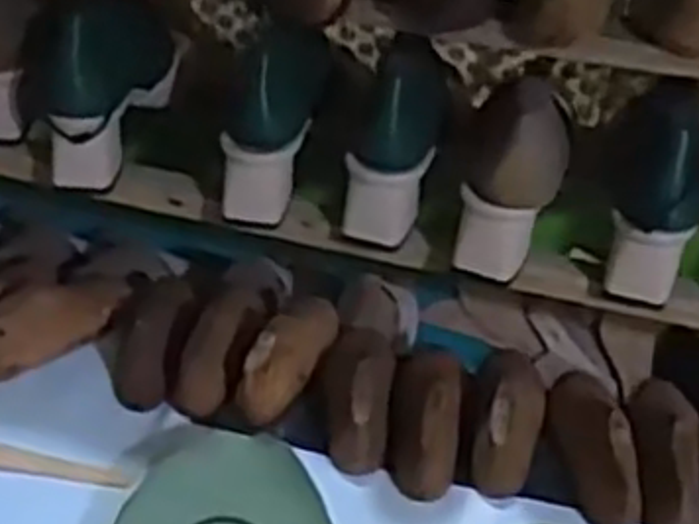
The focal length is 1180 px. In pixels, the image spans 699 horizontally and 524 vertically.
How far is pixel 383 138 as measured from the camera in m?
0.825

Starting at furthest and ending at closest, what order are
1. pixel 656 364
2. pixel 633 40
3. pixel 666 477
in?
1. pixel 656 364
2. pixel 666 477
3. pixel 633 40

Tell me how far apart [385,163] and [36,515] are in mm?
342

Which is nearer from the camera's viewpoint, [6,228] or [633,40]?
[633,40]

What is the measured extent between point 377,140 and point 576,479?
0.273m

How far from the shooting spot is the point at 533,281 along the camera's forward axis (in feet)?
2.811

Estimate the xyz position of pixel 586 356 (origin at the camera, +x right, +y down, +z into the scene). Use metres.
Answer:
(0.226, 0.090, 1.145)

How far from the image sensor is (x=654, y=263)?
825 millimetres

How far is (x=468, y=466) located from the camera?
839 mm

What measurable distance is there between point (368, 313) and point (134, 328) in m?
0.246

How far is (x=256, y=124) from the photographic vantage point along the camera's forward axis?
0.847 meters

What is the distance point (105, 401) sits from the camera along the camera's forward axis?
0.877m

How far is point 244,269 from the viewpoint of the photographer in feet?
3.425

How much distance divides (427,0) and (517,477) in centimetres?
33.7

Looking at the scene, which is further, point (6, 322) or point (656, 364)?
point (656, 364)

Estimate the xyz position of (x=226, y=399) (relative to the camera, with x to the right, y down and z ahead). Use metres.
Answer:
(-0.091, 0.102, 0.877)

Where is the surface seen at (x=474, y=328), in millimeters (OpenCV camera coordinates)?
(123, 66, 1178)

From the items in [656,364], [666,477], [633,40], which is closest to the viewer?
[633,40]

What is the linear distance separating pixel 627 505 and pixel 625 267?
0.531 ft

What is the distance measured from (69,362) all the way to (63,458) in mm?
91

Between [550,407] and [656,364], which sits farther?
[656,364]

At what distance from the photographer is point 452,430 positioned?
0.829 m

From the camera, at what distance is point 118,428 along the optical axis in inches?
33.87
